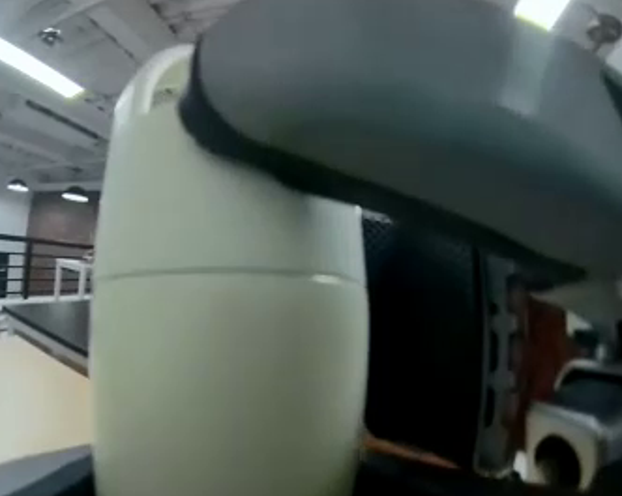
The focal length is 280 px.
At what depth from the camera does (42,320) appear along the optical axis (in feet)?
2.078

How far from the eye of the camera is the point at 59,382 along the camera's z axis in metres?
0.369

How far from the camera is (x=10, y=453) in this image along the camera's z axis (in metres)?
0.163

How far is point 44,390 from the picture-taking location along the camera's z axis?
1.067ft

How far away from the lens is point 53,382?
1.184 ft

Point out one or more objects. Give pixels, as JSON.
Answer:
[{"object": "cup", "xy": [220, 459]}]

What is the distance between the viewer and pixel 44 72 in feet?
4.515
